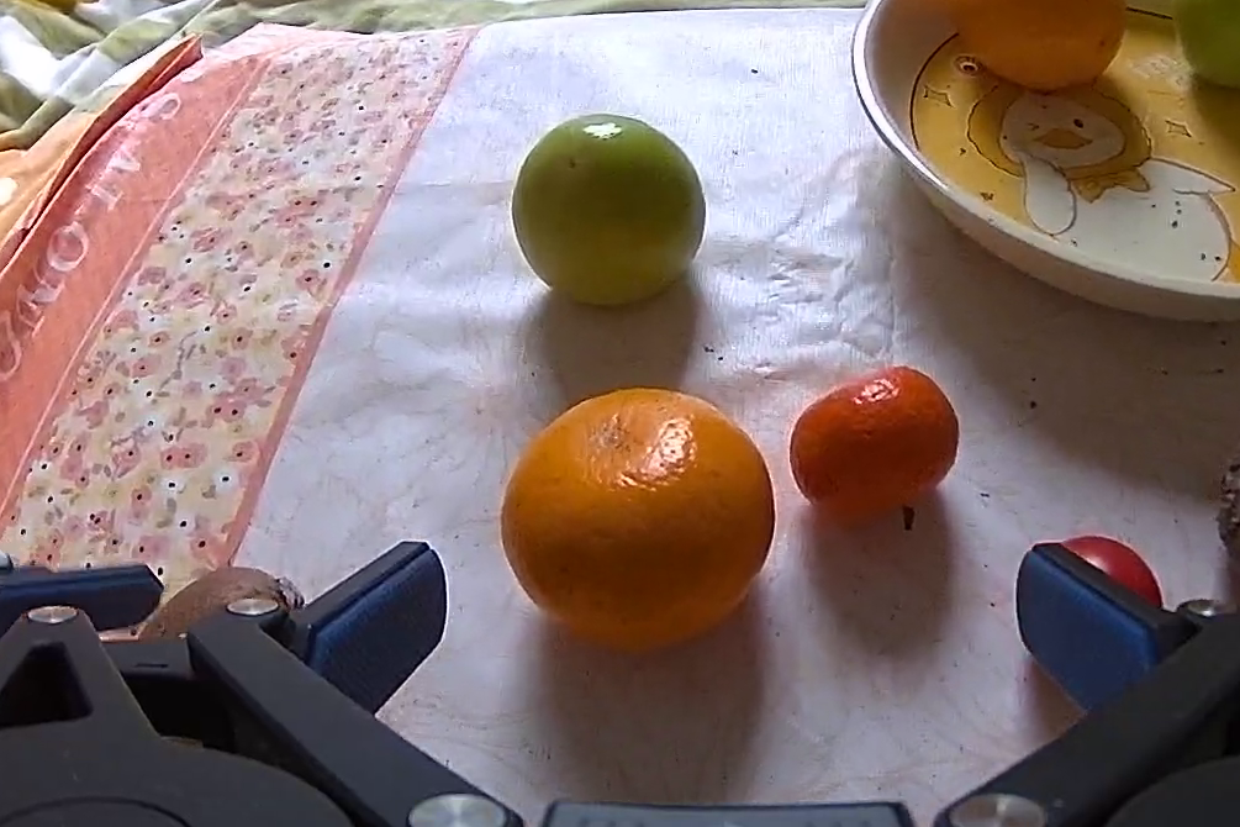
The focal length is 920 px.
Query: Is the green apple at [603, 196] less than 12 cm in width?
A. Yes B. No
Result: A
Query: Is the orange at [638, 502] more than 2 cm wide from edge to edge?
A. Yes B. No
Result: A
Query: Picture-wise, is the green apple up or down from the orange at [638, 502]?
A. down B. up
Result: B
